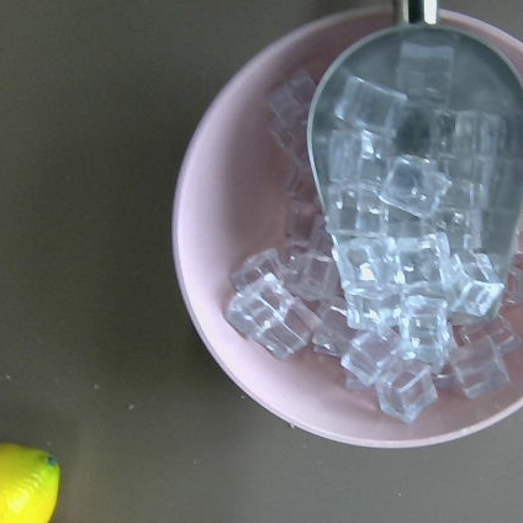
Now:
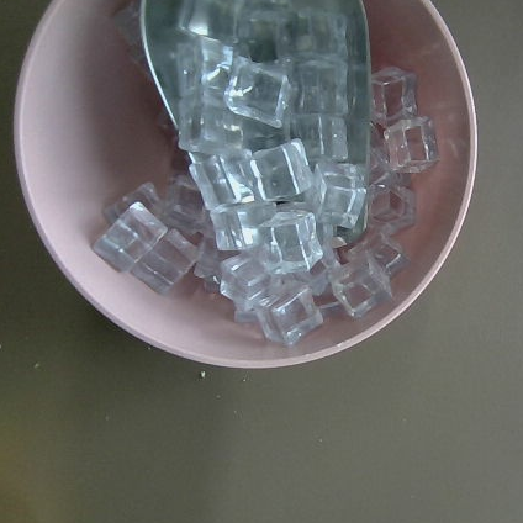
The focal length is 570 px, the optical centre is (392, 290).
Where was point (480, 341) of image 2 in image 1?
out of view
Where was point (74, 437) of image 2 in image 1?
[162, 478]
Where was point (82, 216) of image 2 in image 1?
[215, 281]
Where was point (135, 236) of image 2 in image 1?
[266, 306]
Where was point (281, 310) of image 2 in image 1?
[405, 391]
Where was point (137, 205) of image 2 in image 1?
[270, 276]
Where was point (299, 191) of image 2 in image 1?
[438, 281]
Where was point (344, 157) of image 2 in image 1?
[479, 245]
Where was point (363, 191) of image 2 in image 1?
[498, 285]
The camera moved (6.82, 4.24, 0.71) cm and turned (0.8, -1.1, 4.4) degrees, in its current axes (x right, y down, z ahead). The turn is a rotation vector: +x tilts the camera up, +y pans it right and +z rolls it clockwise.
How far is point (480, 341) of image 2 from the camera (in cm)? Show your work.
Match in image 1: out of view, so can't triangulate
Depth by eye ~ 36.4 cm
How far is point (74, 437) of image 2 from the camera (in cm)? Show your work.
Match in image 1: (162, 478)
Lens distortion: small
With the camera's turn undone = (162, 478) rotated by (-0.8, 1.1, -4.4) degrees = (189, 502)
Parallax in x = 189 - 74 = 115 px
Pixels from centre = 189 - 392 = -203 px
Depth = (focal length * move right - pixels from centre * move ahead) / parallax = (570 * 6.82 - (-203) * 0.71) / 115 = (3887.4 - (-144.13)) / 115 = 4031.53 / 115 = 35.1 cm
